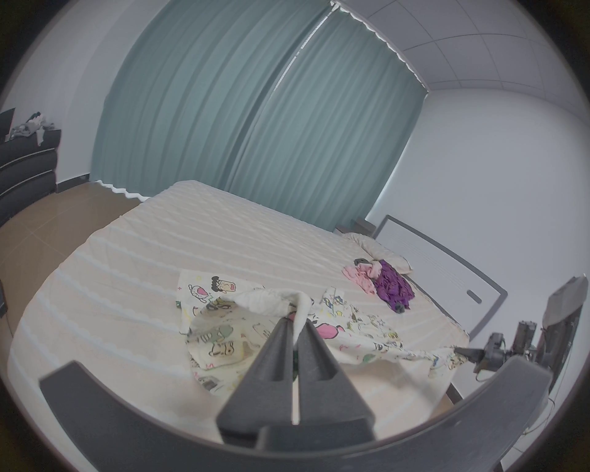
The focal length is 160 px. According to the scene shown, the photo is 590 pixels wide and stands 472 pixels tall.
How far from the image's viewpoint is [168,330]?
0.210 meters

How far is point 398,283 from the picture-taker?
768mm

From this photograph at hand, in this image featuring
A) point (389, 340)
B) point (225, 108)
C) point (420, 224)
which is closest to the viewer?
point (389, 340)

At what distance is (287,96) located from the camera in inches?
45.46

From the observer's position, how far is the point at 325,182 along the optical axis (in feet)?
5.556

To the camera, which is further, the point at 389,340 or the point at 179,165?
the point at 179,165

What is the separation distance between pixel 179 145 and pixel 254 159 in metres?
0.724

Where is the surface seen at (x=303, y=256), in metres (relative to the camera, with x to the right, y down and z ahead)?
(0.043, 0.099, 0.761)

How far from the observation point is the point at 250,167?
1.392 m

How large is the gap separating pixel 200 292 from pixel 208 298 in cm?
2.6

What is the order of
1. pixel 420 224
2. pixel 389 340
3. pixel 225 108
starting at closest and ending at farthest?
pixel 389 340 < pixel 225 108 < pixel 420 224

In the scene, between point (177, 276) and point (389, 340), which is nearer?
point (177, 276)

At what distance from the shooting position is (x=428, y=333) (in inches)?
22.70

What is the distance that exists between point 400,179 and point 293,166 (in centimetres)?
133.6

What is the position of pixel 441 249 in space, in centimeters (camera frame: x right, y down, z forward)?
(131.6, 12.2, 111.5)

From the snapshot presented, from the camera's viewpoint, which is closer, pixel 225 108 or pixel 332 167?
pixel 225 108

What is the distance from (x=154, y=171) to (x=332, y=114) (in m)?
1.838

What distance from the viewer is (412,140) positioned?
5.222ft

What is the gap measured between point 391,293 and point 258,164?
1.448m

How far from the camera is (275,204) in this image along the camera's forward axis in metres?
1.637

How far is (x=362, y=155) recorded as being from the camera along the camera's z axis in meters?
1.624

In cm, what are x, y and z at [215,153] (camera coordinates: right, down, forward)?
(-72.3, -75.3, 126.8)

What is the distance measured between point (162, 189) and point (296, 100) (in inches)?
61.02
